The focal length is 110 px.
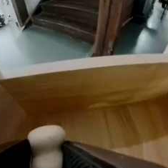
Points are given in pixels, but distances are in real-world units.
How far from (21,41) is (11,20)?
97.7 centimetres

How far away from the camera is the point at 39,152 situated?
91mm

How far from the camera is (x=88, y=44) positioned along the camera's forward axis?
49.07 inches

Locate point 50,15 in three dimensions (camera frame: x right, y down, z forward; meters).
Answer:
(-0.443, -1.070, 1.450)

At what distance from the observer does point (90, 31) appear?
117.5cm

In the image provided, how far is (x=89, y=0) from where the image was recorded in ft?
4.112

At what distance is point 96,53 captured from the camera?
104.1 centimetres

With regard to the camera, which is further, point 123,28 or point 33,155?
point 123,28

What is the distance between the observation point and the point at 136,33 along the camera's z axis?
1.525 meters

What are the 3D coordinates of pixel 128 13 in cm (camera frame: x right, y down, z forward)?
(67.3, -97.2, 140.9)

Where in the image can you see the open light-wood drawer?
[104,92]

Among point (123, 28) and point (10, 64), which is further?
point (123, 28)

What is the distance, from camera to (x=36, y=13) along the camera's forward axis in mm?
1485

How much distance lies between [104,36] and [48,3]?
1.246 meters

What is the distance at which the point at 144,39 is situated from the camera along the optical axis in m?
1.462

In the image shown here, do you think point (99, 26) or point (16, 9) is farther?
point (16, 9)

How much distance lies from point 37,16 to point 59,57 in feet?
3.160

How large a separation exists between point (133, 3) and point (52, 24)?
1.288m
